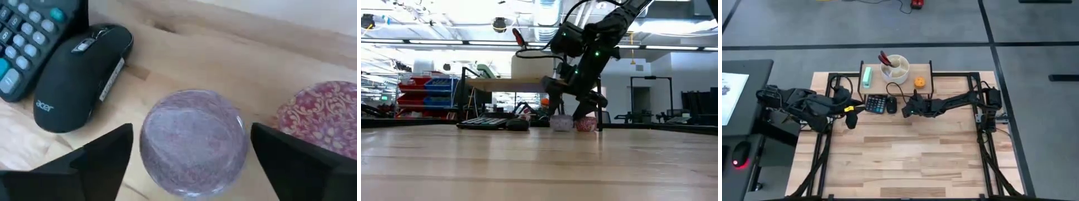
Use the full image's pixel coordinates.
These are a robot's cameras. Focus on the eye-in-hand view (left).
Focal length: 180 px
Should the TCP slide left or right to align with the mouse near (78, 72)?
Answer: left
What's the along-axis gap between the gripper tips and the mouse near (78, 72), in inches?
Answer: 2.1
